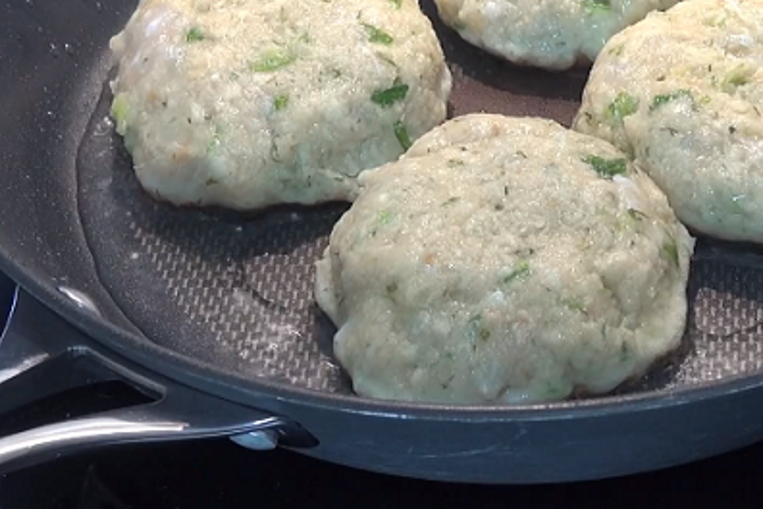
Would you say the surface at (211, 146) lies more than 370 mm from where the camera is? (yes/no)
yes
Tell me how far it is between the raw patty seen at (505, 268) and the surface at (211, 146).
97 mm
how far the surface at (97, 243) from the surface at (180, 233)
24 mm
